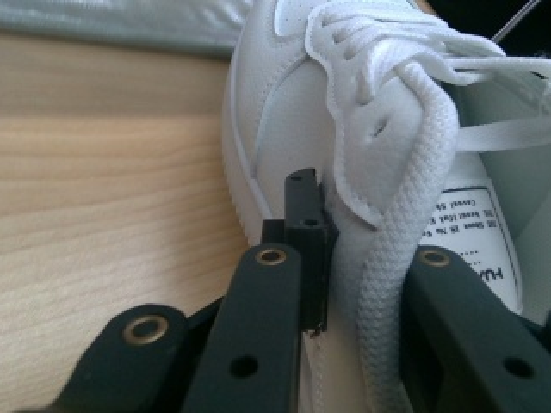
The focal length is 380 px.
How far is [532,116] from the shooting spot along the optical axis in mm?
101

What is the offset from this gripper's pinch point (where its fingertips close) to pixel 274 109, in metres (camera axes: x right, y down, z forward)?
(-0.019, -0.036, 0.020)

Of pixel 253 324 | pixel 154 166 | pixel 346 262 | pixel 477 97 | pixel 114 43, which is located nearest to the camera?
pixel 253 324

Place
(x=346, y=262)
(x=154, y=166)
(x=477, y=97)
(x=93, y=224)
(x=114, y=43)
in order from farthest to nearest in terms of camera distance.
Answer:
(x=114, y=43) → (x=154, y=166) → (x=93, y=224) → (x=477, y=97) → (x=346, y=262)

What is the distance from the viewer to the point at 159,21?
250 millimetres

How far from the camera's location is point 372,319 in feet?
0.245

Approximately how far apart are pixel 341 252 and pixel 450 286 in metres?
0.026

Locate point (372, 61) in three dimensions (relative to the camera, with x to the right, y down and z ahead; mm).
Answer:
(26, -39, 97)

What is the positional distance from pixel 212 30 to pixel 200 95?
2.72 inches

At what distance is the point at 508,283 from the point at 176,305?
126 mm

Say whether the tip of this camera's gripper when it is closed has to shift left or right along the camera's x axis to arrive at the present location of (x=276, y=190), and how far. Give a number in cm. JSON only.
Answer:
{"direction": "left", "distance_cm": 1.9}

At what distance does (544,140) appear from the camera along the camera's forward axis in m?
0.095

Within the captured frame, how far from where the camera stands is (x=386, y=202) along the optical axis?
0.080 metres

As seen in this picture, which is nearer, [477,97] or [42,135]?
[477,97]

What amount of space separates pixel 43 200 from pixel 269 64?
0.107m

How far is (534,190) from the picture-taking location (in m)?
0.104

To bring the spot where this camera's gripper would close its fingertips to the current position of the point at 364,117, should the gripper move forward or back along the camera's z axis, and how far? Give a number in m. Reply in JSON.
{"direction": "back", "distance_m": 0.019}

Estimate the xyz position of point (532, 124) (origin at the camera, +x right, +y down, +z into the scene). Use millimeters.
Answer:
(71, -23, 98)

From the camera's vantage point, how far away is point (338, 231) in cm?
8.8

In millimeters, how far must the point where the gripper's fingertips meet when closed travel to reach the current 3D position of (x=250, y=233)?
49

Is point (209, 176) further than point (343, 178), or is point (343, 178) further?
point (209, 176)

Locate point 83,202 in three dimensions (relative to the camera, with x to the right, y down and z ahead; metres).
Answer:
(-0.082, -0.002, 0.167)

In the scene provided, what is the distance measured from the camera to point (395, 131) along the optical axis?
0.083 meters

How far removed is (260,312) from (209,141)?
0.169 m

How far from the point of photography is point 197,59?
0.823 ft

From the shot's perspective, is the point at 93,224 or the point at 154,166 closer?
the point at 93,224

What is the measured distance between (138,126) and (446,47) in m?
0.151
